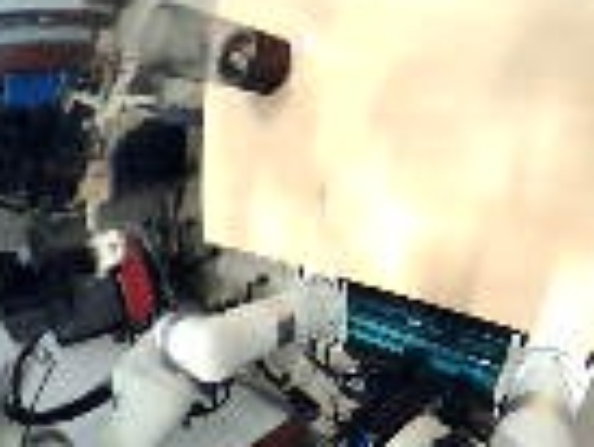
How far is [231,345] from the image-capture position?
0.466 metres

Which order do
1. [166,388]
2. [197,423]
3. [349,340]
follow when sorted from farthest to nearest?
[197,423] > [349,340] > [166,388]

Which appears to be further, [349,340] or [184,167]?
[184,167]

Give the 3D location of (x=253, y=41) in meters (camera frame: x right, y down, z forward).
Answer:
(-0.086, -0.322, 0.569)

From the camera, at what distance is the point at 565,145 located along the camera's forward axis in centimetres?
31.9

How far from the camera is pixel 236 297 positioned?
2112mm

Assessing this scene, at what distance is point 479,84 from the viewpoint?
0.394 metres

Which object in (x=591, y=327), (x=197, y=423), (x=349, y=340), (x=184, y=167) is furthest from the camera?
(x=184, y=167)

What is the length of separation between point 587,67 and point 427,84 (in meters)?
0.219

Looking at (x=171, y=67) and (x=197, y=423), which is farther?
(x=197, y=423)

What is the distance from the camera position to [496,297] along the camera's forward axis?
38.4cm

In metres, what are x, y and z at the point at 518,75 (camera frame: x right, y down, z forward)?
(0.266, -0.209, 0.357)

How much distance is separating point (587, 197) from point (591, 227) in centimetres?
3.8

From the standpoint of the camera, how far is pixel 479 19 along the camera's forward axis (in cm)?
38.6

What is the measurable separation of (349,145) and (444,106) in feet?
0.554

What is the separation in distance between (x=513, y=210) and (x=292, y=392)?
1.832 m

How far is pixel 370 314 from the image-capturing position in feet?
1.953

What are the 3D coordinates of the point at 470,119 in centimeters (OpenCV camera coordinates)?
(22.3, -15.2, 40.6)

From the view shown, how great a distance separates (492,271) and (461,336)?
0.465ft

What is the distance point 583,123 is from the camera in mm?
302

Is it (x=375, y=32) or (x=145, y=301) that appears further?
(x=145, y=301)

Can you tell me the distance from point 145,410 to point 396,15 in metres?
0.666

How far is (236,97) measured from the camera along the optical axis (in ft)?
2.468
